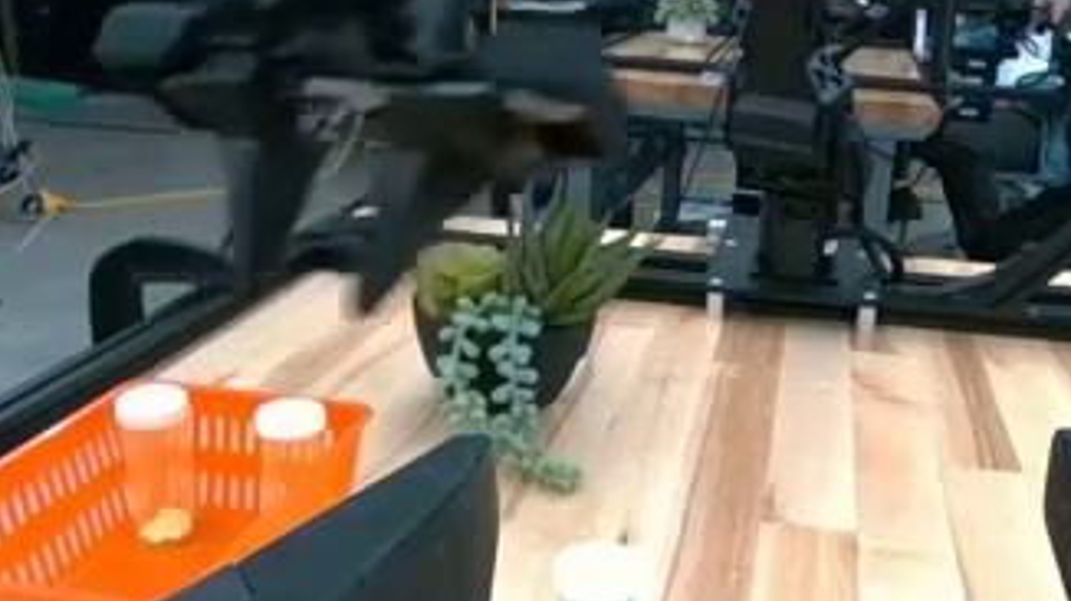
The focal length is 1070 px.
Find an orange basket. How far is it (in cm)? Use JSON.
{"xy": [18, 599], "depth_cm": 32.2}
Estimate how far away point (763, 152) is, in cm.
70.4
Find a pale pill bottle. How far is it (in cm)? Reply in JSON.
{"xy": [149, 412], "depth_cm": 42.1}
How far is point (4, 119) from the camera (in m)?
3.696
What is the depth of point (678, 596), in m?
0.431
